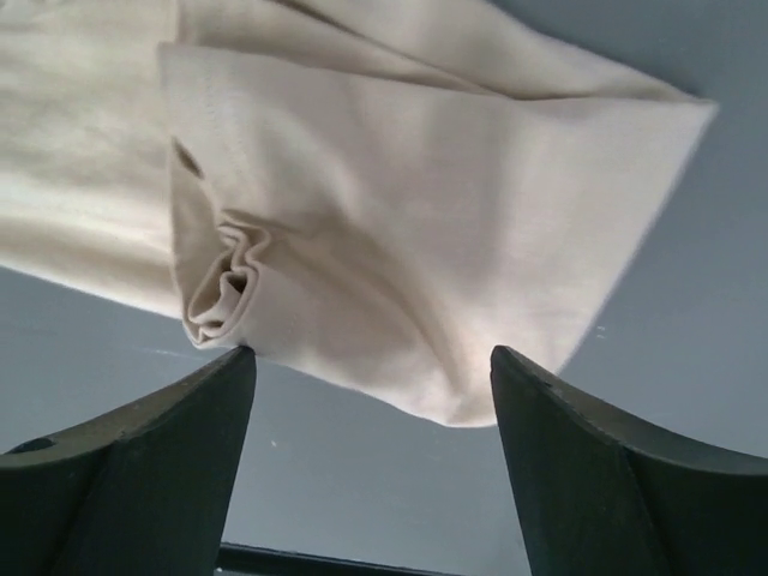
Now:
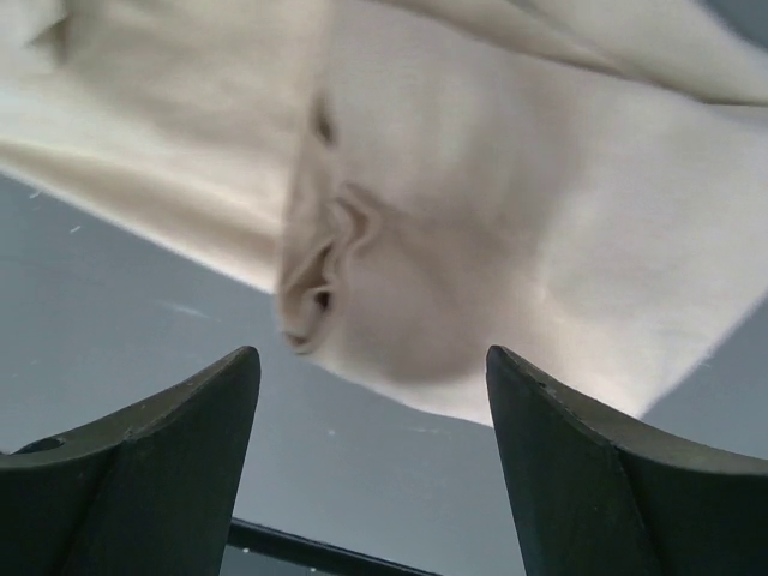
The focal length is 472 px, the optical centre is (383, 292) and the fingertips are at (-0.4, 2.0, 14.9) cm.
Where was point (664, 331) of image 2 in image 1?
[541, 312]
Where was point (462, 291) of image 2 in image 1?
[358, 286]
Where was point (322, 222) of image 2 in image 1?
[216, 245]
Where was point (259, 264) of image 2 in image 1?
[164, 292]
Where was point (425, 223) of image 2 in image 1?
[307, 234]
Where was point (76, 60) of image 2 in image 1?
out of view
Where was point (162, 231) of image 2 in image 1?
[62, 272]
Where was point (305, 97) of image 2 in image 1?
[167, 135]
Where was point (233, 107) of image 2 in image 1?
[103, 150]
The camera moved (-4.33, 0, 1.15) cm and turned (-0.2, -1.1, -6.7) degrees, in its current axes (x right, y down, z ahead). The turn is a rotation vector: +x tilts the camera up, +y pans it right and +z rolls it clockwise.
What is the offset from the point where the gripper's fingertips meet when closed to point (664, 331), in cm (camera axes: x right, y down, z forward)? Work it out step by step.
Same point in image 1: (541, 312)
Lens distortion: small
Without the rotation = (541, 312) rotated by (0.2, 1.1, 6.7) degrees = (548, 329)
Disparity in x = 548 − 664 = -116 px
Pixels from centre = 548 − 383 = 165 px
Depth = (focal length × move right − pixels from centre × move ahead) ÷ disparity = (472 × (-4.33) − 165 × 1.15) ÷ (-116) = (-2043.76 − 189.75) ÷ (-116) = -2233.51 ÷ (-116) = 19.3 cm
Right of the camera = (x − centre x) × depth ÷ focal length = (664 − 383) × 19.3 ÷ 472 = 11.5 cm
Down from the camera = (y − centre y) × depth ÷ focal length = (331 − 292) × 19.3 ÷ 472 = 1.6 cm
From the fingertips = (right, down, depth) − fingertips = (11.5, 1.6, 19.3) − (-0.4, 2.0, 14.9) = (11.9, -0.4, 4.4) cm
Between the fingers? no
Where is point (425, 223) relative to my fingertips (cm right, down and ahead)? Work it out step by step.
Same point in image 1: (307, 234)
Lens distortion: small
Without the rotation = (307, 234) rotated by (0.2, 1.1, 6.7) degrees = (324, 225)
Disparity in x = 324 − 425 = -101 px
Pixels from centre = 324 − 383 = -59 px
Depth = (focal length × move right − pixels from centre × move ahead) ÷ disparity = (472 × (-4.33) − (-59) × 1.15) ÷ (-101) = (-2043.76 − (-67.85)) ÷ (-101) = -1975.91 ÷ (-101) = 19.6 cm
Right of the camera = (x − centre x) × depth ÷ focal length = (425 − 383) × 19.6 ÷ 472 = 1.7 cm
Down from the camera = (y − centre y) × depth ÷ focal length = (223 − 292) × 19.6 ÷ 472 = -2.9 cm
From the fingertips = (right, down, depth) − fingertips = (1.7, -2.9, 19.6) − (-0.4, 2.0, 14.9) = (2.1, -4.9, 4.7) cm
Between the fingers? no
